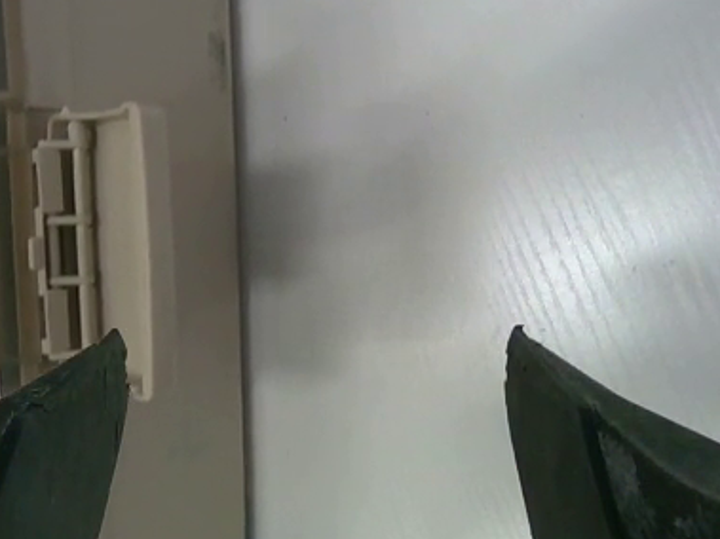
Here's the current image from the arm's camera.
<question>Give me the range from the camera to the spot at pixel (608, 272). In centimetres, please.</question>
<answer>22.4 centimetres</answer>
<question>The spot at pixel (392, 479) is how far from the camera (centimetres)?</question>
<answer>28.4 centimetres</answer>
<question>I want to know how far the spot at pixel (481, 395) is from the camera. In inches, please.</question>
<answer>10.1 inches</answer>
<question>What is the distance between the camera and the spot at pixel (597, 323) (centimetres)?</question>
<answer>22.7 centimetres</answer>
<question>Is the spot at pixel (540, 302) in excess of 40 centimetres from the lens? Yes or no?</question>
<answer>no</answer>
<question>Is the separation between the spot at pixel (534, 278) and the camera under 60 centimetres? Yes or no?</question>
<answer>yes</answer>
